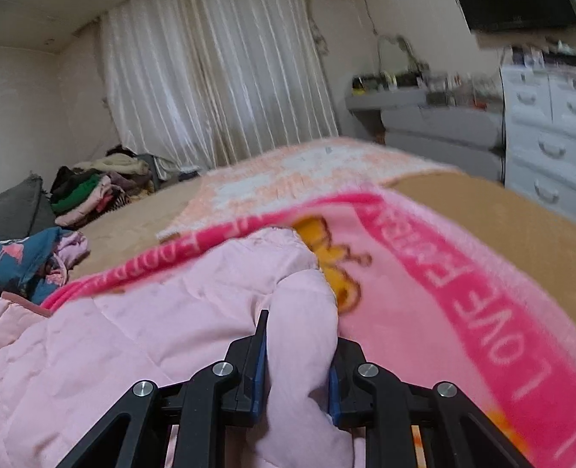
What's the camera depth reading for pixel (473, 90), in m? Format: JSON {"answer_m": 1.088}
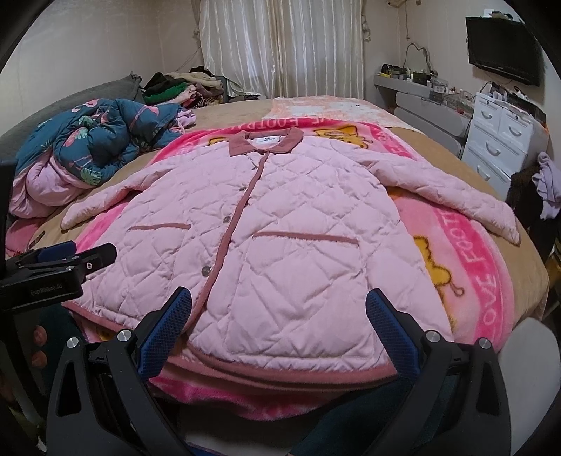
What's the camera depth reading for pixel (288, 346), in m? Format: JSON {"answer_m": 0.180}
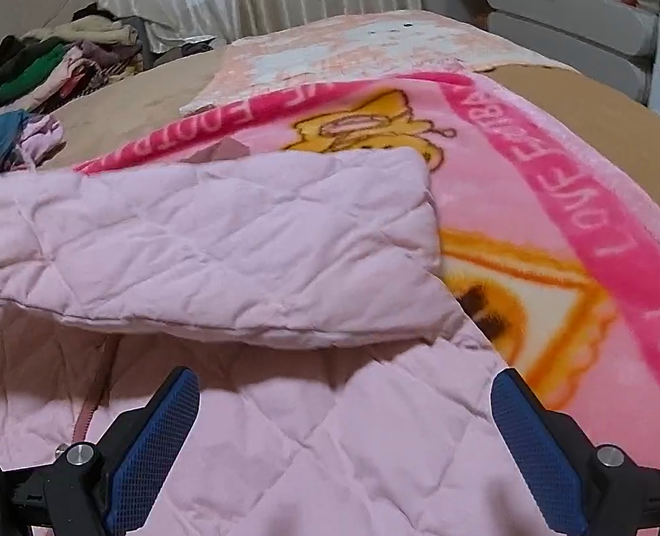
What's the camera depth reading for pixel (456, 442), in m? Format: JSON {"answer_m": 0.165}
